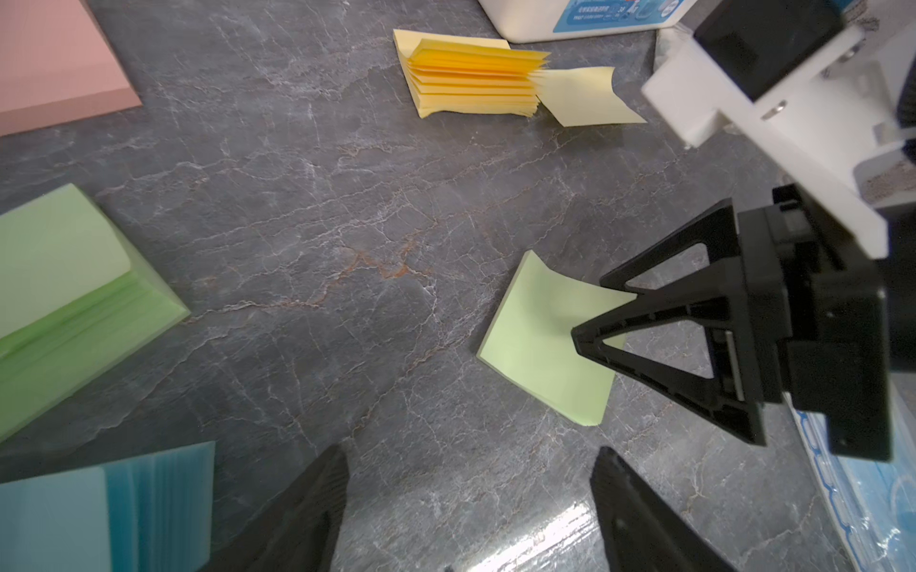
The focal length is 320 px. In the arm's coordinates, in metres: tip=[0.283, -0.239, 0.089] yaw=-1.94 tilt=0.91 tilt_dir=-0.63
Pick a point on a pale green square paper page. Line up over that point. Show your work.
Pale green square paper page: at (548, 302)
Where the gripper would land: (417, 447)
Error right in the image ≈ 0.083 m
Error up in the image ≈ 0.082 m
Image right, in the arm's axes = (cos(yaw), sin(yaw)) = (cos(-1.94), sin(-1.94)) = (-0.361, -0.933)
Image up, in the arm's axes = (-sin(yaw), cos(yaw)) = (0.933, -0.361)
Move = error right · image right + error up · image up = 0.083 · (-0.361, -0.933) + 0.082 · (0.933, -0.361) = (0.047, -0.107) m
New position = tip + move = (0.283, -0.239) + (0.047, -0.107) = (0.330, -0.346) m
Distance to move = √(0.047² + (-0.107)²) = 0.117 m
Lined up before the move (within 0.02 m)? 0.117 ≥ 0.02, so no
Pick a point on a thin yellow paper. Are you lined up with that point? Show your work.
Thin yellow paper: at (577, 94)
Where the gripper would land: (417, 447)
Error right in the image ≈ 0.129 m
Error up in the image ≈ 0.272 m
Image right, in the arm's axes = (cos(yaw), sin(yaw)) = (cos(-1.94), sin(-1.94)) = (-0.361, -0.933)
Image up, in the arm's axes = (-sin(yaw), cos(yaw)) = (0.933, -0.361)
Move = error right · image right + error up · image up = 0.129 · (-0.361, -0.933) + 0.272 · (0.933, -0.361) = (0.207, -0.219) m
New position = tip + move = (0.283, -0.239) + (0.207, -0.219) = (0.490, -0.458) m
Distance to move = √(0.207² + (-0.219)²) = 0.301 m
Lined up (within 0.02 m)? 0.301 ≥ 0.02, so no
